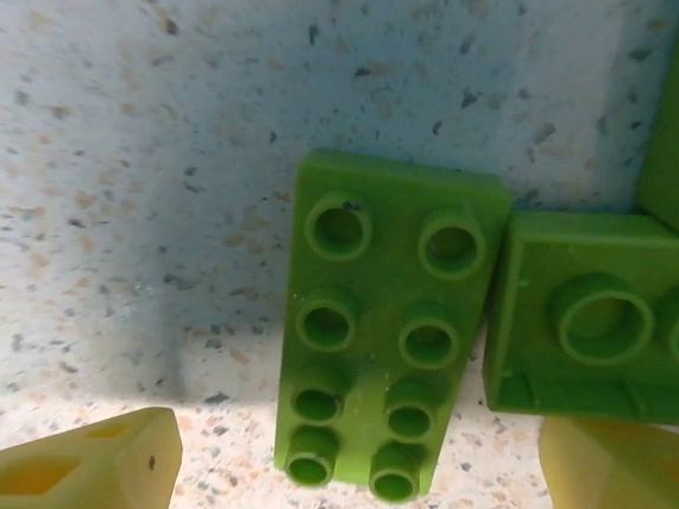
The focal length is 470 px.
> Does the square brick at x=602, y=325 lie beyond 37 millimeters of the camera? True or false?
True.
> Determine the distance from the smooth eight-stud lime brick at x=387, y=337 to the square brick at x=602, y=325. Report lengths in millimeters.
34 millimeters.
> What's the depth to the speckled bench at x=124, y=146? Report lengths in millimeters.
81 millimeters.
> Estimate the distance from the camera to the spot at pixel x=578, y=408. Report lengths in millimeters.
73 millimeters.
